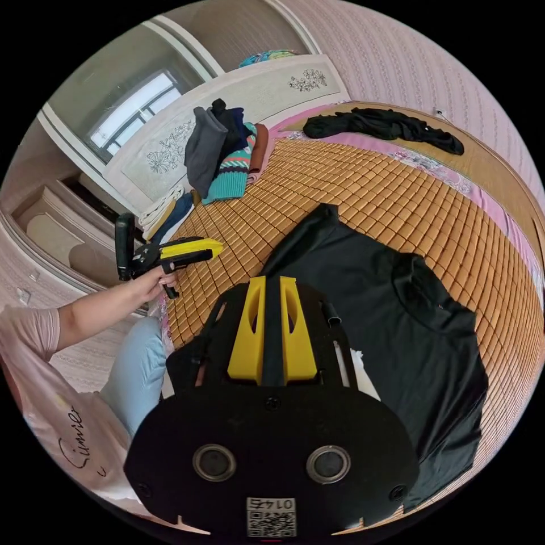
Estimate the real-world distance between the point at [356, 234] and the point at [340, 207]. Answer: 0.088 m
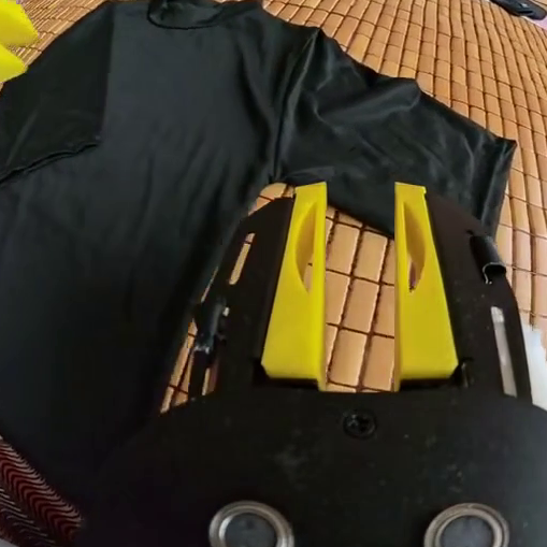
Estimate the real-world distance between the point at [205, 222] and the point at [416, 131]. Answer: 0.225 m
